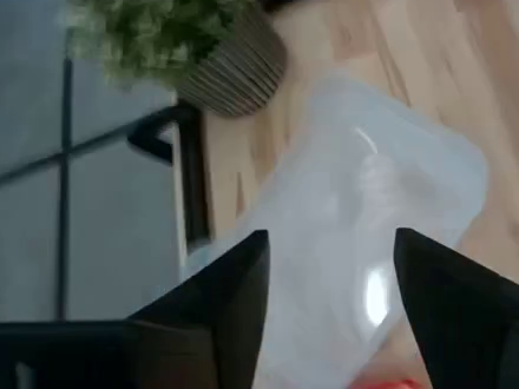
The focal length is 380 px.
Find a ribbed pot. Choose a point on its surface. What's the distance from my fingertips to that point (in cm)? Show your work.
Where the fingertips would meet: at (331, 247), depth ≈ 11.0 cm
Ribbed pot: at (230, 84), depth ≈ 39.7 cm
Forward = object depth - fingertip depth = 39.7 - 11.0 = 28.7 cm
Right of the fingertips ≈ -7.8 cm
Down from the fingertips ≈ -12.0 cm
Total distance = sqrt(forward^2 + right^2 + down^2) = sqrt(28.7^2 + (-7.8)^2 + (-12.0)^2) = 32.1 cm
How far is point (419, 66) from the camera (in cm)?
38.2
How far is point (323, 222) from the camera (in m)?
0.387
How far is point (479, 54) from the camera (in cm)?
36.0
